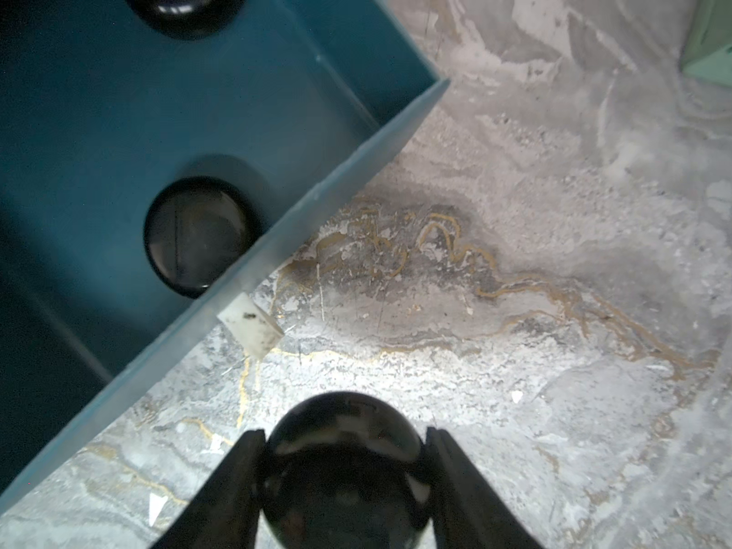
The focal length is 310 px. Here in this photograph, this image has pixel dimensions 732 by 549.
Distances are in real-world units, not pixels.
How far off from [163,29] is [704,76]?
0.230m

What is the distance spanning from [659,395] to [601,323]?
44 mm

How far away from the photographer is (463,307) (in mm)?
151

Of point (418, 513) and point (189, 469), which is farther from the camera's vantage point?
point (189, 469)

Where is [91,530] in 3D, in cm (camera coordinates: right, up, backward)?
(-15.3, -13.3, -16.3)

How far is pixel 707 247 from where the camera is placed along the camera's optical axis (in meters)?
0.150

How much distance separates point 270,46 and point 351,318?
0.391 ft

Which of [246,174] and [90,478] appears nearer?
[246,174]

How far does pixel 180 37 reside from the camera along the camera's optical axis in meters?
0.123

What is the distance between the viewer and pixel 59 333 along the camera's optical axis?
0.465 ft

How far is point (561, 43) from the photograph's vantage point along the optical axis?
139 mm

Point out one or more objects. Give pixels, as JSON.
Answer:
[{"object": "bottom teal drawer", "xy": [327, 189]}]

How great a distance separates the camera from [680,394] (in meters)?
0.158

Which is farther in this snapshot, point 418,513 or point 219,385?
point 219,385

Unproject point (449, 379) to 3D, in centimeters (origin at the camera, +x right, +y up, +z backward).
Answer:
(4.1, -4.8, -15.5)

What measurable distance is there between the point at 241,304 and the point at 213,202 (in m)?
0.042

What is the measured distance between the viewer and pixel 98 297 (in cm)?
14.3

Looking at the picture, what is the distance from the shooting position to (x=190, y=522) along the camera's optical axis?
59mm
